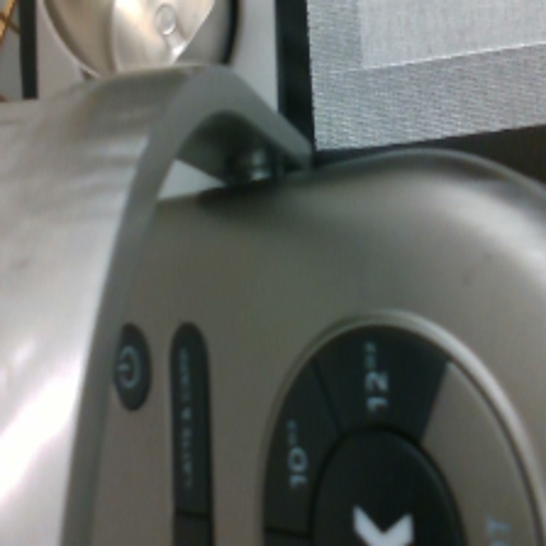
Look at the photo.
Of point (x=515, y=30) and point (x=205, y=49), the one nearer the lens is point (x=205, y=49).
The straight-line distance between point (x=527, y=76) and point (x=503, y=137) is four centimetres.
Relative to the camera, point (x=308, y=49) sits at a depth of forty-eight centimetres.
From the lens, point (x=503, y=137) is about forty-six centimetres away.
In camera coordinates, point (x=527, y=76) has a depth of forty-seven centimetres.
The distance from the camera to point (x=466, y=42) is forty-seven centimetres.
From where the picture was taken, point (x=352, y=88) is about forty-seven centimetres away.
